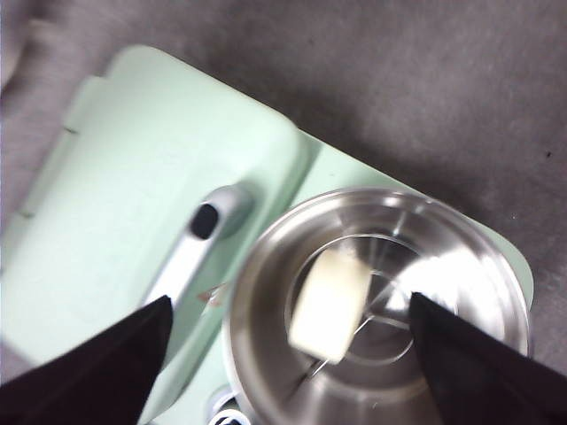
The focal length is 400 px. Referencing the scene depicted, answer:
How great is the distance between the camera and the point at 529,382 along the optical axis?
0.243ft

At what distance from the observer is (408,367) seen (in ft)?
0.80

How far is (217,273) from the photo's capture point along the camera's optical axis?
0.26 metres

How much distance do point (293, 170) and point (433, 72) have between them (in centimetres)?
16.6

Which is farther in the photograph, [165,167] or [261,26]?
[261,26]

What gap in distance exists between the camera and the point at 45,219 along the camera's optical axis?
28.7 cm

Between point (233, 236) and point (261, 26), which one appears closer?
point (233, 236)

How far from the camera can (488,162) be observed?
32.6cm

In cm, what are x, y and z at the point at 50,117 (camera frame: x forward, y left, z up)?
(39.7, 23.8, 9.3)

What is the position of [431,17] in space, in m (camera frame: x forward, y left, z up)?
(0.342, -0.120, 0.166)

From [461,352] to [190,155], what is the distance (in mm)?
218

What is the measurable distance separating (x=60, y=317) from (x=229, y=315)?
0.16 metres

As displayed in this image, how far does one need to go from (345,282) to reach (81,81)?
34.1 cm

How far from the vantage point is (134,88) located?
281 millimetres

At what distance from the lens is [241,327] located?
0.672 ft

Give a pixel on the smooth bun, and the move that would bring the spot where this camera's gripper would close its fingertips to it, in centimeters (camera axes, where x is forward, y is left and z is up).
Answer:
(329,305), offset (8.9, -1.9, -2.0)

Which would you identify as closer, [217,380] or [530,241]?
[217,380]

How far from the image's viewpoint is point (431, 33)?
341 millimetres
